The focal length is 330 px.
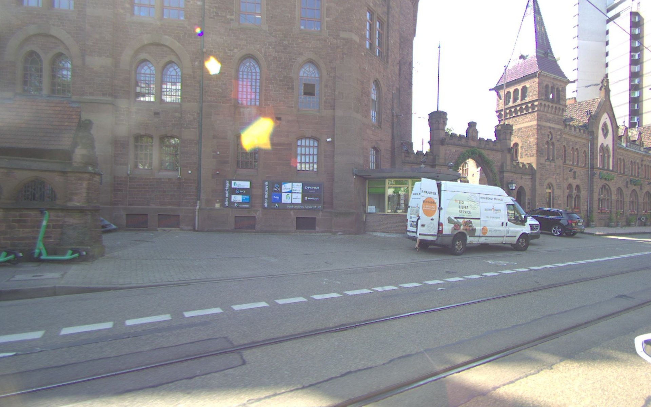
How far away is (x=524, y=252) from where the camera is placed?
12.6 metres

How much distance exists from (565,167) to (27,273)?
35.2 meters

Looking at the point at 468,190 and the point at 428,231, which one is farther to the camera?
the point at 468,190

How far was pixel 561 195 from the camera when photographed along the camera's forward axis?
29560mm

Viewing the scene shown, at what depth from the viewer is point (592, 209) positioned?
31151 mm

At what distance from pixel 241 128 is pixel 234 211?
12.9 feet

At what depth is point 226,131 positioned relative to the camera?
16.3 meters

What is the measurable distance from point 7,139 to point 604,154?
1770 inches

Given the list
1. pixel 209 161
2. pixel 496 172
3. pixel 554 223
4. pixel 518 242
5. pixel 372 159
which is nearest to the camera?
pixel 518 242

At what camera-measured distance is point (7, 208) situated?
7.44 metres

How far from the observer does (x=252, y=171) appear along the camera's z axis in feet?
54.1

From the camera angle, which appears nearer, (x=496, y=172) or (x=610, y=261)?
(x=610, y=261)

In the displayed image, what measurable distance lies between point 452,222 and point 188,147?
12486 millimetres

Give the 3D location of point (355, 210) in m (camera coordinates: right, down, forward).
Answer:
(1.38, 0.20, 16.77)

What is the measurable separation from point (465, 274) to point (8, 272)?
31.1 ft

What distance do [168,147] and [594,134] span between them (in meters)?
36.5

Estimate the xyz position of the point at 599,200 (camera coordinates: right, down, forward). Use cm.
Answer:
(2655, -55, 3262)

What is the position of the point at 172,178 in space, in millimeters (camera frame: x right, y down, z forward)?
(-7615, -1300, 16290)

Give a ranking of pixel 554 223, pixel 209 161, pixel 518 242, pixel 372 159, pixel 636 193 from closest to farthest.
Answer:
1. pixel 518 242
2. pixel 209 161
3. pixel 372 159
4. pixel 554 223
5. pixel 636 193

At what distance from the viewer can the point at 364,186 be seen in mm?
17309

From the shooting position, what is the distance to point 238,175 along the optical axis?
1636 cm

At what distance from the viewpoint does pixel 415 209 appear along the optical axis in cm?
1270

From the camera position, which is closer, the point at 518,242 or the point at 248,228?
the point at 518,242
